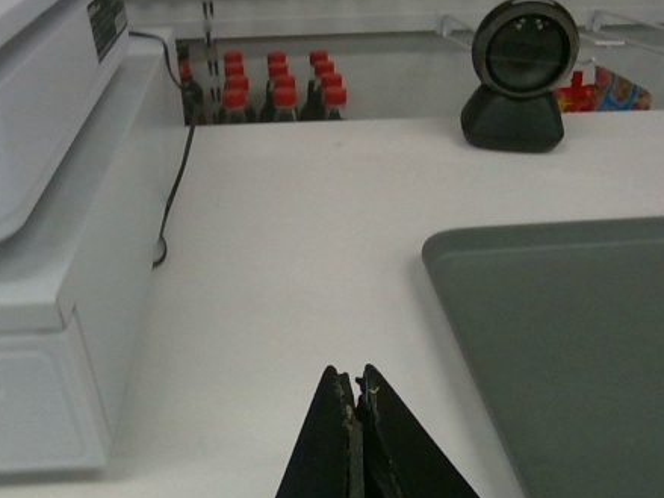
[request] Point x=153, y=291 is how far from the camera?
[reply] Roughly 15.9 in.
[request] Point x=115, y=121 is how far from the camera?
[reply] Roughly 14.3 in.
[request] Point x=117, y=371 is how far from the camera?
[reply] Roughly 11.6 in.
[request] Point x=593, y=230 is how far from the camera?
[reply] Roughly 17.7 in.
[request] Point x=583, y=265 is how far from the camera?
[reply] Roughly 16.9 in.
[request] Point x=191, y=305 is how far from the camera?
[reply] Roughly 15.6 in.
[request] Tell me how far into the scene point x=557, y=67 sits, measured from the camera.
[reply] Roughly 22.7 in.
[request] dist point x=115, y=121 to point x=153, y=291?
[reply] Roughly 4.5 in.
